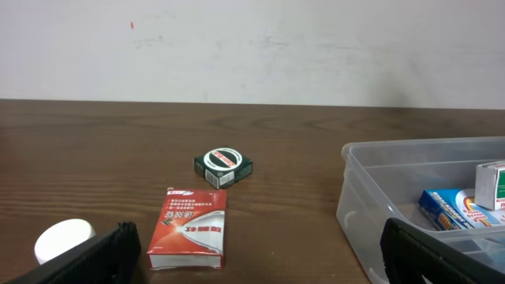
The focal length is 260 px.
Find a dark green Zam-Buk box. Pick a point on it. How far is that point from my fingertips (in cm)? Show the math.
Where the fingertips would meet: at (252, 233), depth: about 9.5 cm
Dark green Zam-Buk box: at (222, 166), depth: about 36.3 cm
Ahead = object depth - fingertip depth = 36.3 - 9.5 = 26.8 cm
Right of the fingertips: about -4.6 cm
Down from the fingertips: about -0.1 cm
Total distance = sqrt(ahead^2 + right^2 + down^2) = sqrt(26.8^2 + (-4.6)^2 + (-0.1)^2) = 27.2 cm
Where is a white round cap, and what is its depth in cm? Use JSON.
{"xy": [72, 231], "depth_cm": 16.5}
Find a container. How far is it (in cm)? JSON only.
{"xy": [395, 169], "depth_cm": 31.5}
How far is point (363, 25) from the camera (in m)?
0.543
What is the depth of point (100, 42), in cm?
53.5
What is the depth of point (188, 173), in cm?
38.5
